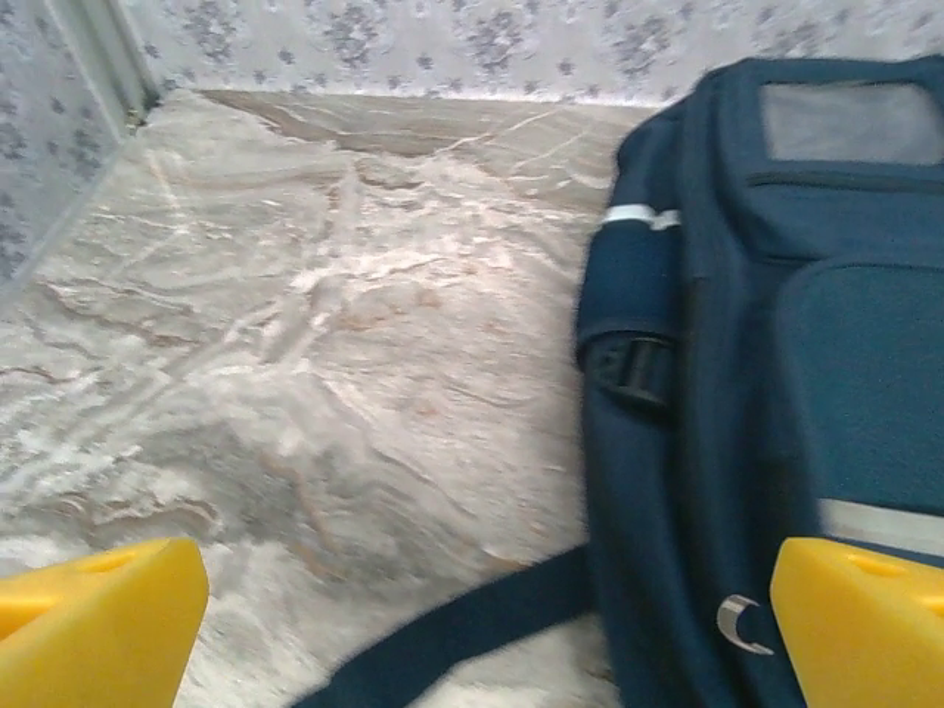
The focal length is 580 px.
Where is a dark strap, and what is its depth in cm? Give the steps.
Position in the image: (456, 629)
Endpoints: (430, 610), (458, 664)
Apparent size = √((458 - 430)² + (664 - 610)²) = 61 px
Actual size ≈ 2.2 cm
Distance = focal length × actual size / apparent size = 580 × 2.2 / 61 = 20.9 cm
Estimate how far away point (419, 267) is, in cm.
34.5
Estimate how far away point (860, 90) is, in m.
0.302
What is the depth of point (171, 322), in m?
0.317
